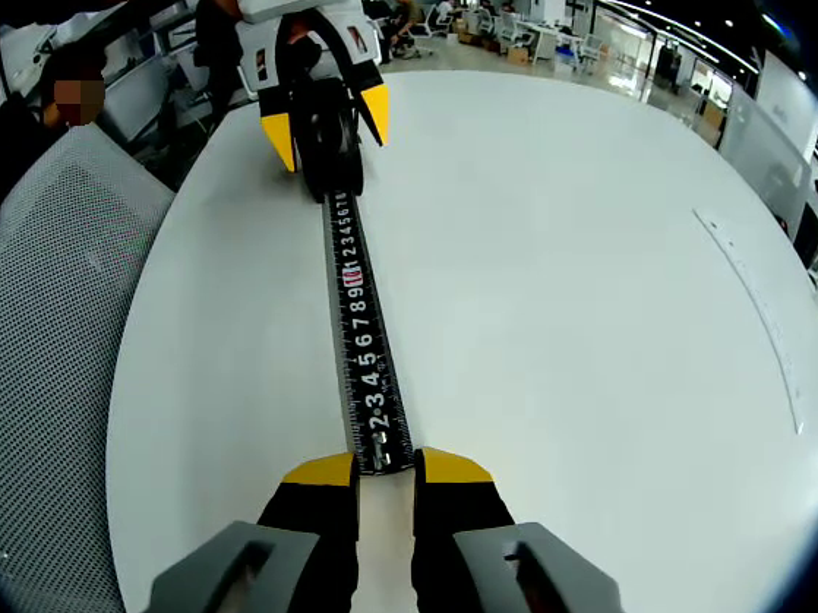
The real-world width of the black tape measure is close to two centimetres.
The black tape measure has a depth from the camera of eleven centimetres.
